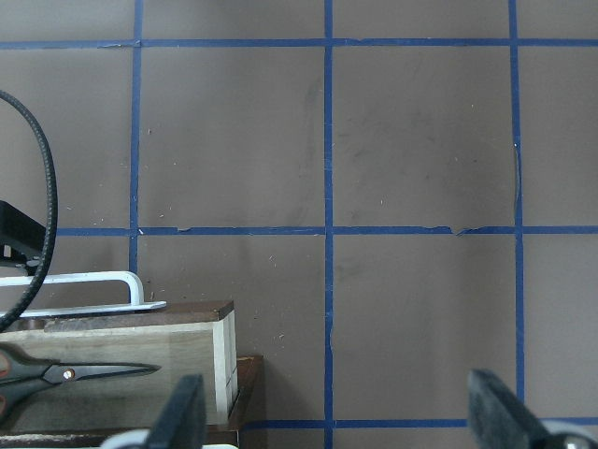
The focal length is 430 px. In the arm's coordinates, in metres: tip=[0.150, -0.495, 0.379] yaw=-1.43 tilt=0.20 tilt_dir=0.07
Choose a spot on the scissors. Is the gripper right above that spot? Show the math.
Scissors: pixel (25, 374)
Spot straight below the gripper: (310, 301)
Gap right in the picture ≈ -0.231 m
Gap up in the picture ≈ -0.037 m
Picture right, in the arm's axes = (cos(yaw), sin(yaw)) = (cos(-1.43), sin(-1.43)) = (0.140, -0.990)
Picture up, in the arm's axes = (-sin(yaw), cos(yaw)) = (0.990, 0.140)
Move = gap right * picture right + gap up * picture up = -0.231 * (0.140, -0.990) + (-0.037) * (0.990, 0.140) = (-0.069, 0.224) m
Target = tip + move = (0.150, -0.495) + (-0.069, 0.224) = (0.081, -0.271) m
Length of the move = sqrt((-0.069)^2 + 0.224^2) = 0.234 m
Lined up (within 0.02 m)? 0.234 >= 0.02, so no
